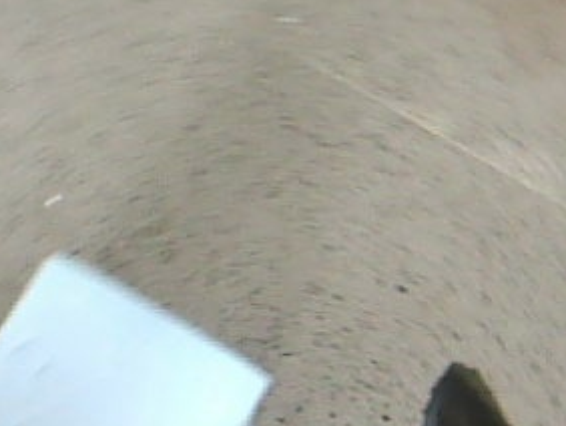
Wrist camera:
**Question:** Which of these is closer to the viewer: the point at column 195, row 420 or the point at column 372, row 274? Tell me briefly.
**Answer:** The nearer one is the point at column 195, row 420.

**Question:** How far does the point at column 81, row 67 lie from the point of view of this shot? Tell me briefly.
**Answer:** Estimated at 382 mm.

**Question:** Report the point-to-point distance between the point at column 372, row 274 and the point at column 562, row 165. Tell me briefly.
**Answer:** About 85 mm, straight-line.

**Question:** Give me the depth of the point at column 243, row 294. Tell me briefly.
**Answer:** The depth is 352 mm.

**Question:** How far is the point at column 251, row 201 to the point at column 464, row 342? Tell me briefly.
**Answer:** My estimate is 91 mm.

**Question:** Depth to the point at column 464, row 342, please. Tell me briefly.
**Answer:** Its depth is about 355 mm.

